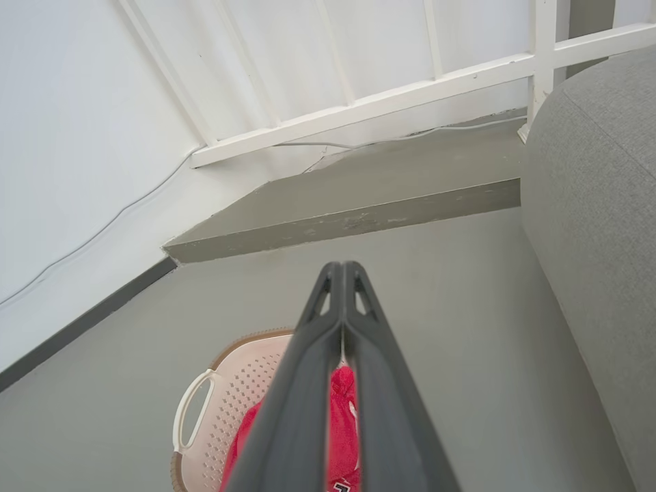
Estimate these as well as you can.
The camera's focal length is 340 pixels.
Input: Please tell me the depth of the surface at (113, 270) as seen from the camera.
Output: 0.922 m
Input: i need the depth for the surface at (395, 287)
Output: 0.657 m
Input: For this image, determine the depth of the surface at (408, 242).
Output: 0.735 m
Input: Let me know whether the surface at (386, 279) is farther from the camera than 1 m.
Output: No
